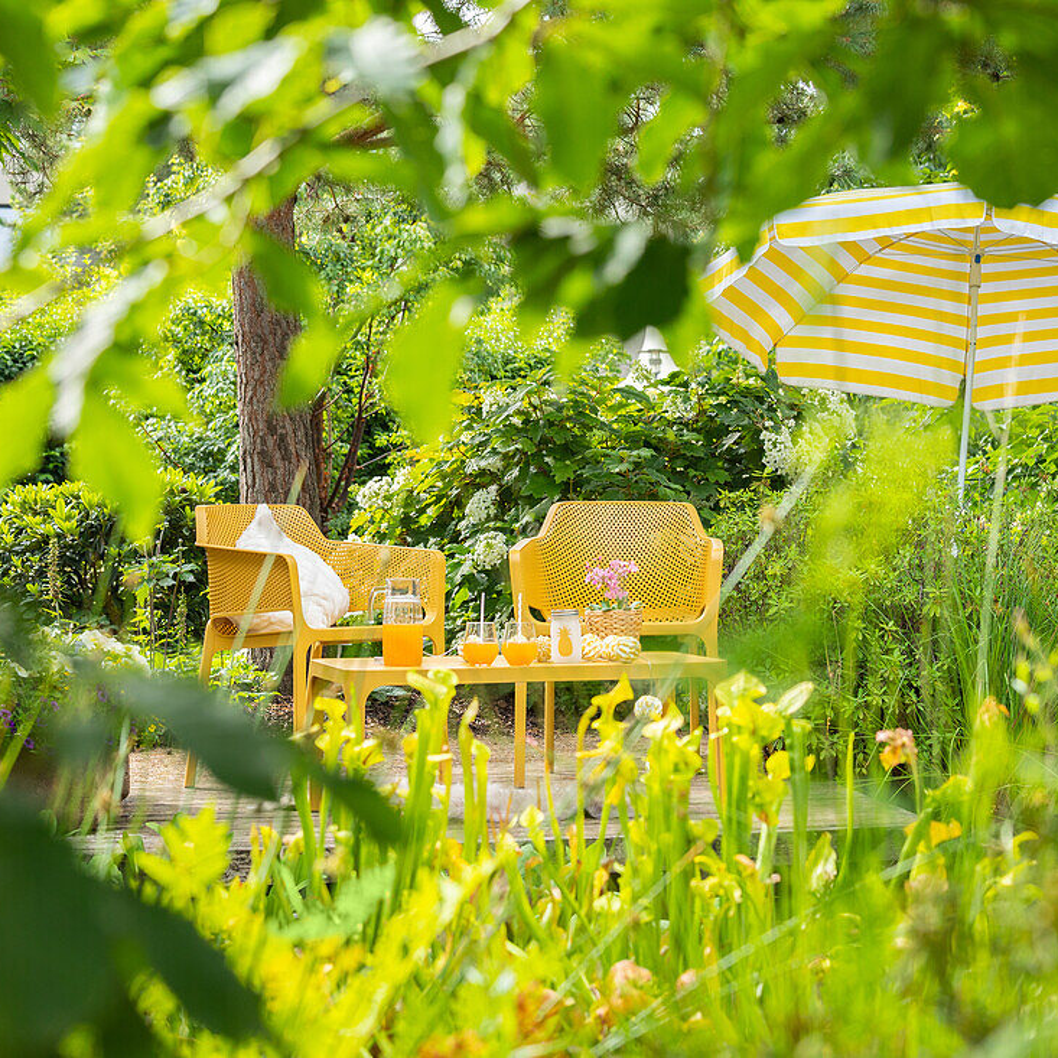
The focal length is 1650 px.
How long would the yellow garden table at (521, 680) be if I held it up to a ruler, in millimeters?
1082 millimeters
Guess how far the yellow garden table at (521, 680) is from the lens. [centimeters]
444.0 centimeters
